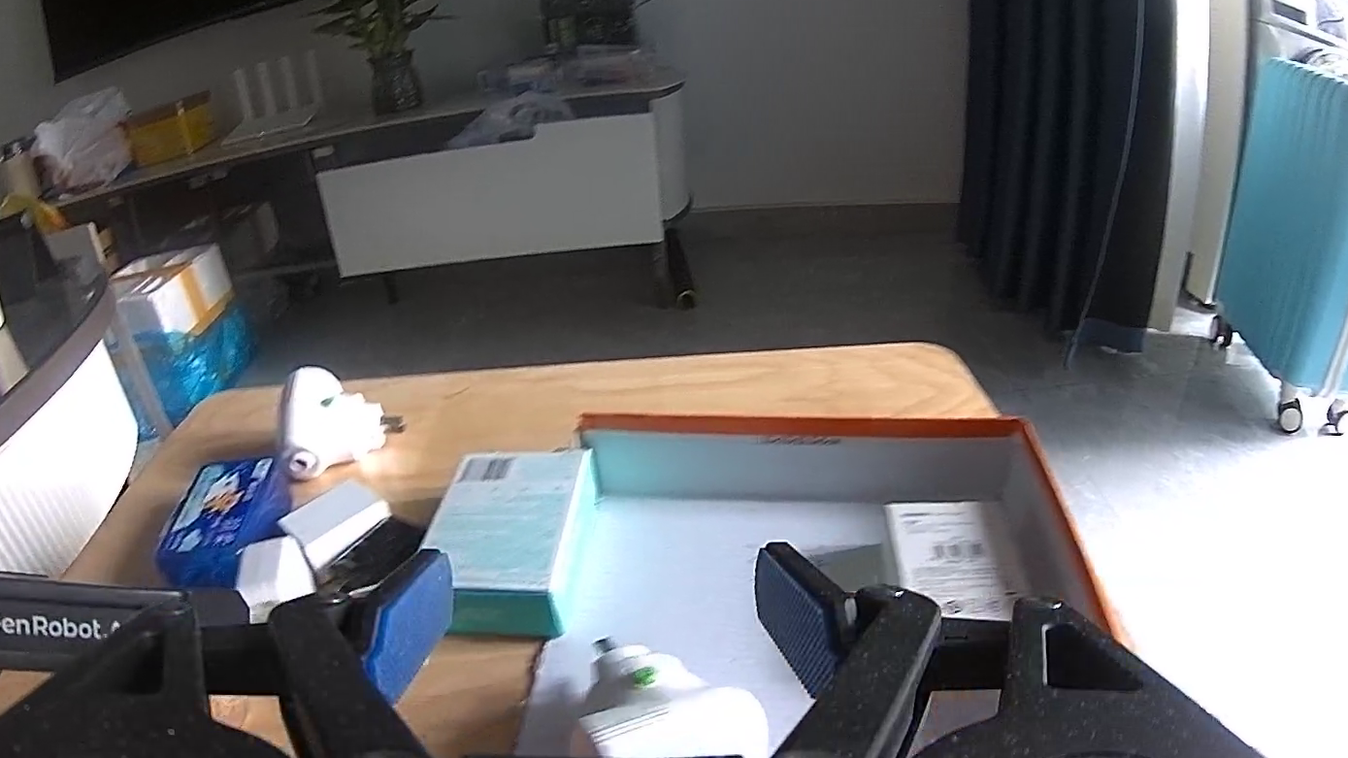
breadth of the box at column 509, row 522: 7 cm
the box at column 509, row 522 z-depth: 31 cm
